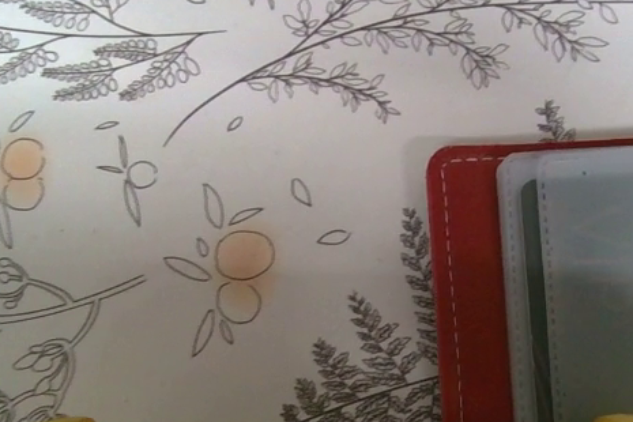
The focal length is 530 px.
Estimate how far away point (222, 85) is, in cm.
12.0
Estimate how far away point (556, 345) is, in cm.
10.2
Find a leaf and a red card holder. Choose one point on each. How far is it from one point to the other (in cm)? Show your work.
Leaf: pixel (179, 264), depth ≈ 11.5 cm
Red card holder: pixel (463, 199), depth ≈ 10.9 cm
Offset across the image ≈ 6.2 cm
Depth offset = 11.5 − 10.9 = 0.6 cm
Distance = √(offset across the image² + depth offset²) = √(6.2² + 0.6²) = 6.2 cm
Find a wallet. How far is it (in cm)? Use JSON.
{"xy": [609, 271], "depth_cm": 10.2}
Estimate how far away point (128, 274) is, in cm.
11.5
